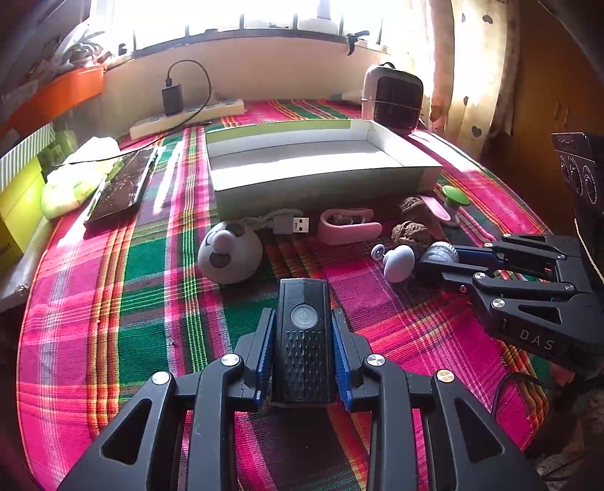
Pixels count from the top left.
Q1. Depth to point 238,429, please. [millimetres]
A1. ~86 millimetres.

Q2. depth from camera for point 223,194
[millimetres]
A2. ~148 millimetres.

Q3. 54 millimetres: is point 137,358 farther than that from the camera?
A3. Yes.

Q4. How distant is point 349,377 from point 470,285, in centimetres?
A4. ~9.5 centimetres.

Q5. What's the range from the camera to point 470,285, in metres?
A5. ~0.110 metres.

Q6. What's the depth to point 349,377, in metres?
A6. ~0.072 metres.

